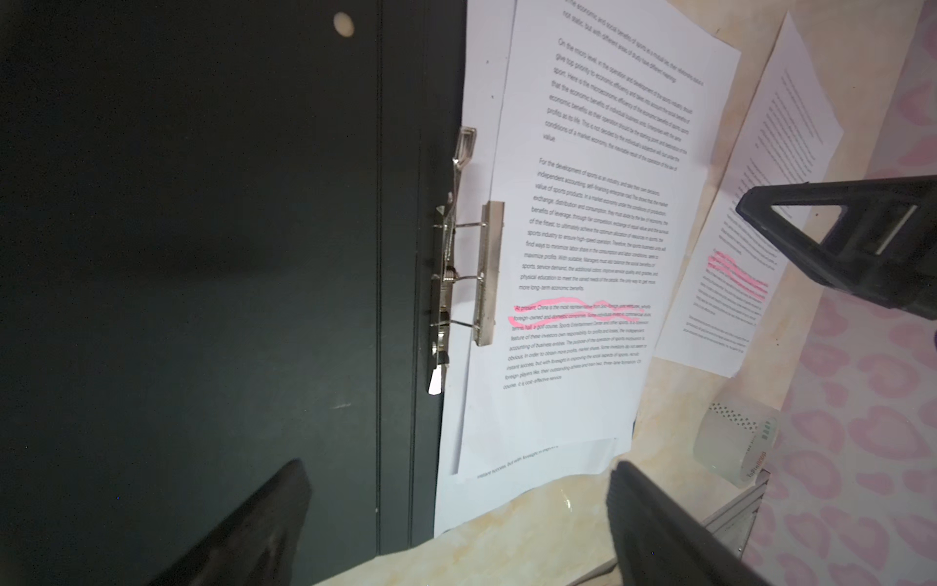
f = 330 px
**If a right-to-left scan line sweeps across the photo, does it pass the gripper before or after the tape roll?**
after

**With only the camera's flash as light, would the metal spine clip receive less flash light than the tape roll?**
no

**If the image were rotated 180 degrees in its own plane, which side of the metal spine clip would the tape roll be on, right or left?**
left

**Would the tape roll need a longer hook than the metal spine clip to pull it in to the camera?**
yes

